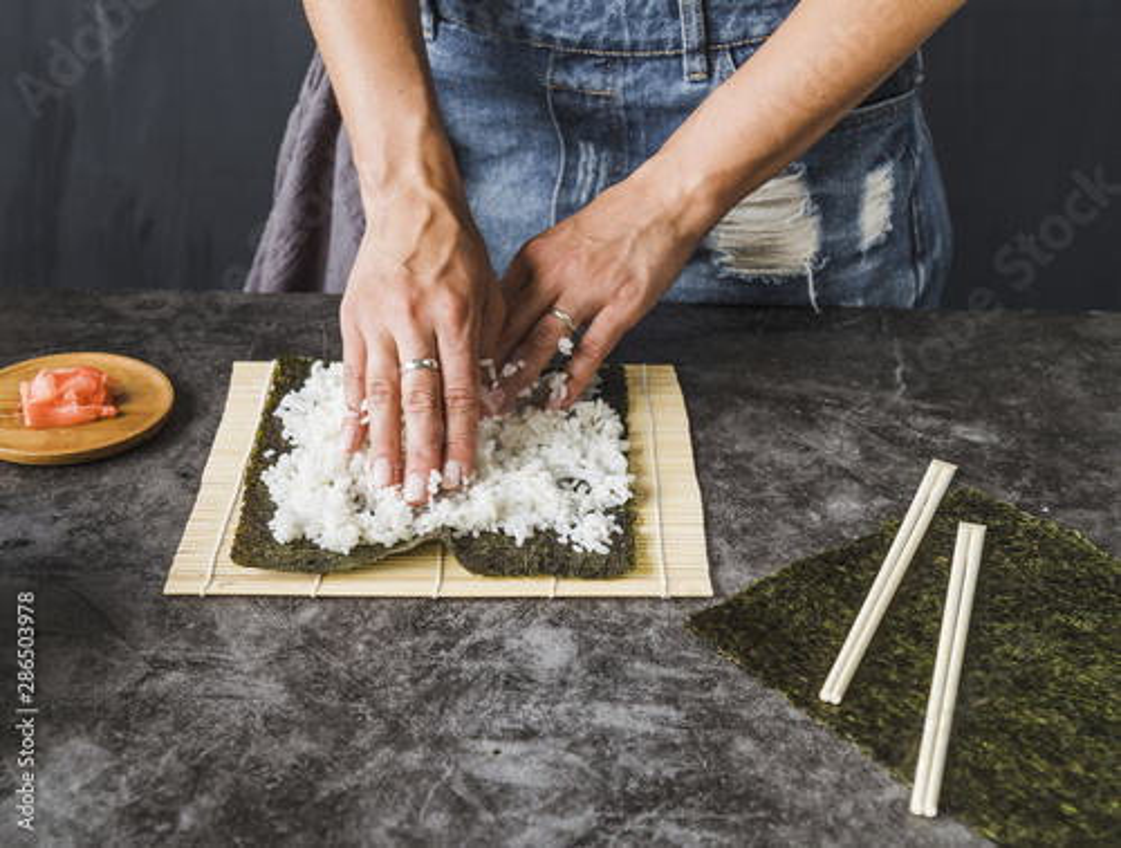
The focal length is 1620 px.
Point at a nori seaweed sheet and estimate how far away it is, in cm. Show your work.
Pixel: (366, 555)
Edges: (245, 492), (631, 537)
Size in pixels = √((631 - 245)² + (537 - 492)²) = 389 px
Physical size ≈ 20.0 cm
Depth = focal length · physical size / size in pixels = 1620 · 20.0 / 389 = 83.3 cm
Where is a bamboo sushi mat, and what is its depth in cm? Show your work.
Pixel: (433, 564)
Edges: (187, 528), (698, 510)
Size in pixels = √((698 - 187)² + (528 - 510)²) = 511 px
Physical size ≈ 27.4 cm
Depth = focal length · physical size / size in pixels = 1620 · 27.4 / 511 = 86.9 cm
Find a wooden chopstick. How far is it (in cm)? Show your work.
Pixel: (947, 669)
Edges: (922, 815), (971, 526)
Size in pixels = √((971 - 922)² + (815 - 526)²) = 293 px
Physical size ≈ 13.8 cm
Depth = focal length · physical size / size in pixels = 1620 · 13.8 / 293 = 76.3 cm
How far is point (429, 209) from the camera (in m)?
0.94
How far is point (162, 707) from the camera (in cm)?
75.0
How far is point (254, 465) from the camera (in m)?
0.90
